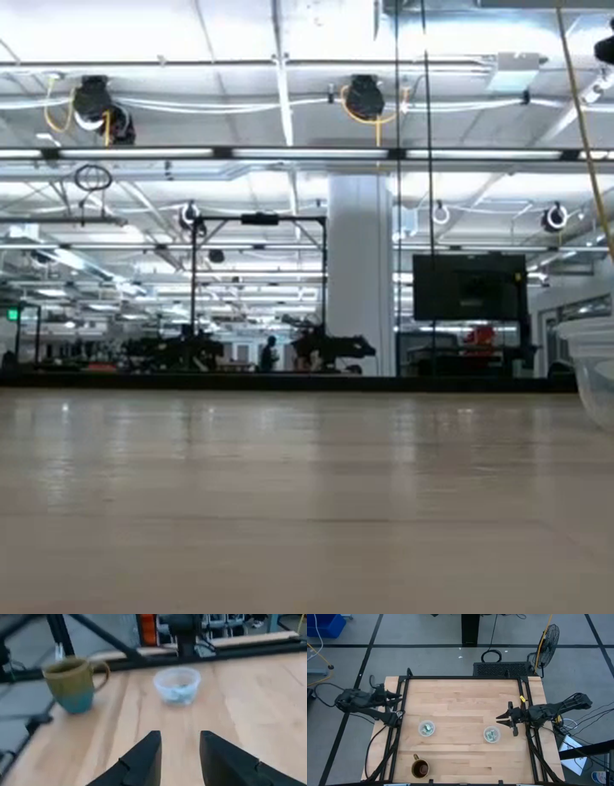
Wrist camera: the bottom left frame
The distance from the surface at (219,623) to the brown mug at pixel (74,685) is 1816 millimeters.
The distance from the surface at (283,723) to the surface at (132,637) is 2306 millimeters.
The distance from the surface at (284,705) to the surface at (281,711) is 23 millimeters.
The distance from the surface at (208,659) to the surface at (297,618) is 3106 millimeters.
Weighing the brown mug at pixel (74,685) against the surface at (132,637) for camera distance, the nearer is the brown mug at pixel (74,685).
